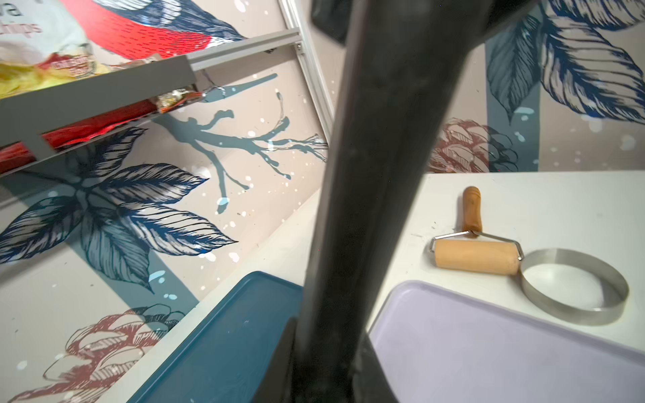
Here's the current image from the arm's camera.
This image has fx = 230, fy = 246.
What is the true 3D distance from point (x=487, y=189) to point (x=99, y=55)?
75.0 centimeters
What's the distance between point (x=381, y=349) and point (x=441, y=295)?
10.8 centimeters
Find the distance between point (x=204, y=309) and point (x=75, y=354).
19.4 centimeters
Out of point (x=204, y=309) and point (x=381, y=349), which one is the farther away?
Point (x=204, y=309)
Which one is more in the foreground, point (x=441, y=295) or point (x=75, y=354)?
Point (x=441, y=295)
